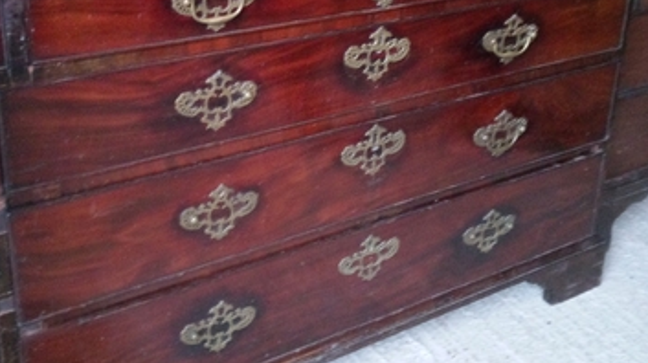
Q: How far is it from the antique mahogany bureau @ (256, 52) over to the long drawer @ (287, 87)?
A: 8 cm
Q: How far is it from the spot at pixel (259, 252) over to the spot at pixel (72, 136)?
A: 34 cm
Q: How far is it from the spot at pixel (171, 305) over to the spot at pixel (98, 123)?
A: 29 cm
Q: Along the viewing direction, how far away is the long drawer @ (287, 87)?
A: 167 cm
Q: Can you tell how far the antique mahogany bureau @ (256, 52) is from the camera?
A: 162 cm
Q: Depth reading at the spot at pixel (98, 123)?
A: 155 cm
Q: Checking: how far is the spot at pixel (72, 136) from my camera right now?
A: 154 cm
Q: What's the camera's distance to the spot at pixel (171, 305)?
A: 170 cm
